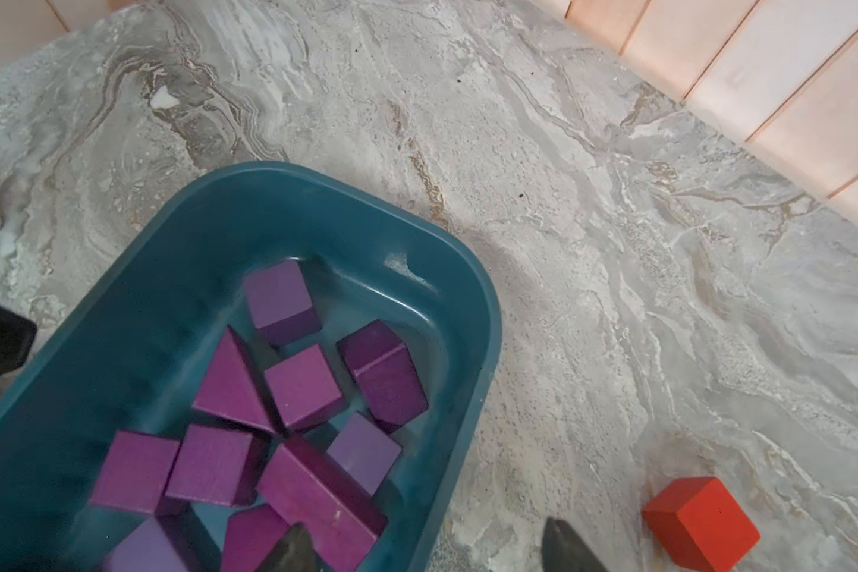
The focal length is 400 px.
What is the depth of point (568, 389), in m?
0.23
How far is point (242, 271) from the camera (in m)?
0.24
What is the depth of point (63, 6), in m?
0.32
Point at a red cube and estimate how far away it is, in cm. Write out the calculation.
Position in the image: (701, 525)
Opposite edges: (667, 553), (735, 499)
Size in the image = √((735 − 667)² + (553 − 499)²) = 87 px
Real size ≈ 4.1 cm
Depth = focal length × real size ÷ size in the image = 400 × 4.1 ÷ 87 = 18.9 cm
